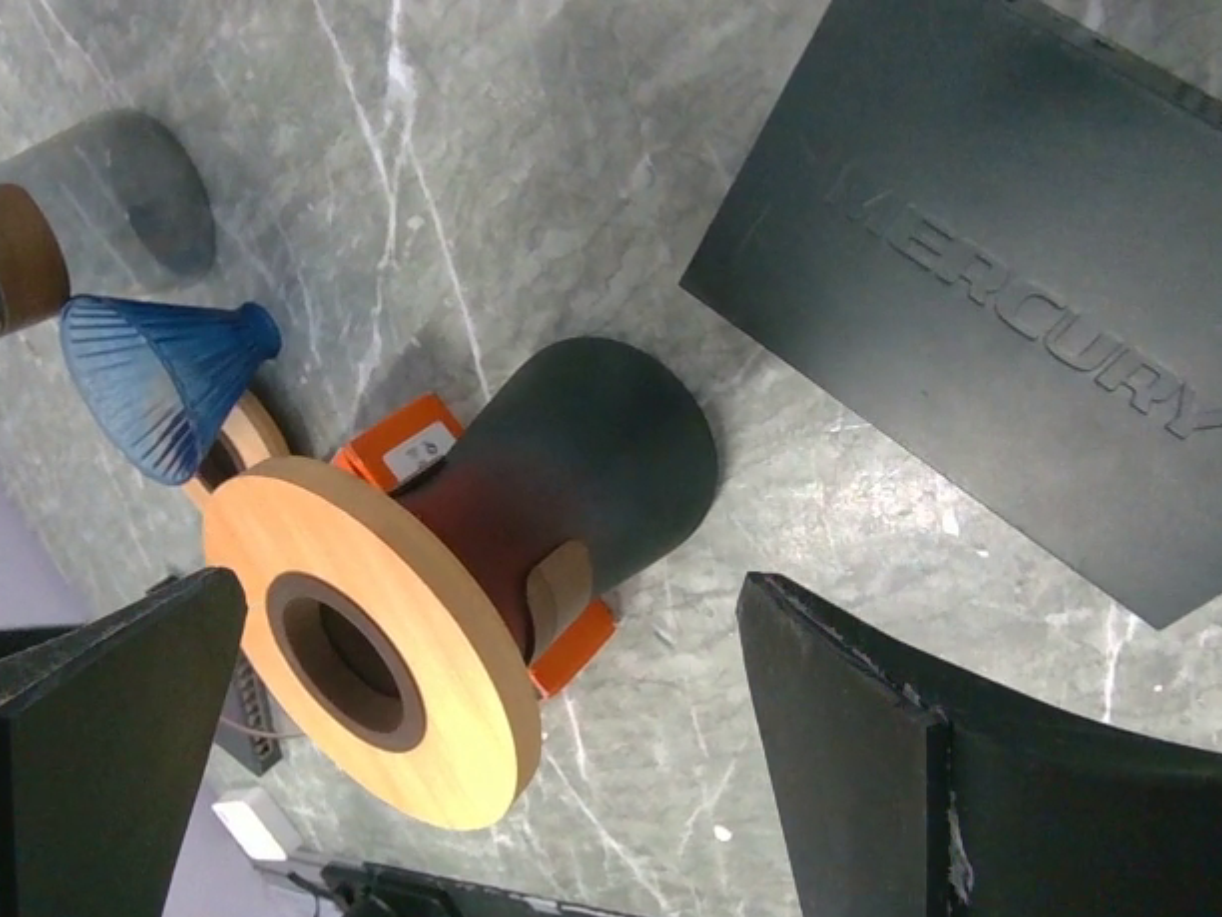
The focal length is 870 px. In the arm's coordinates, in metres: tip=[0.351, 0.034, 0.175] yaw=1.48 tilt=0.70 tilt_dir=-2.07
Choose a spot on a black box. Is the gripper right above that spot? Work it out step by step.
Black box: pixel (1061, 280)
Where the gripper would land: (812, 316)
Gap right in the image ≈ 0.055 m
Gap up in the image ≈ 0.024 m
Image right, in the arm's axes = (cos(yaw), sin(yaw)) = (cos(1.48), sin(1.48)) = (0.091, 0.996)
Image up, in the arm's axes = (-sin(yaw), cos(yaw)) = (-0.996, 0.091)
Move = gap right × image right + gap up × image up = 0.055 × (0.091, 0.996) + 0.024 × (-0.996, 0.091) = (-0.019, 0.057) m
Target = tip + move = (0.351, 0.034) + (-0.019, 0.057) = (0.332, 0.091) m
Distance to move = √((-0.019)² + 0.057²) = 0.060 m
Lined up (within 0.02 m)? 0.060 ≥ 0.02, so no
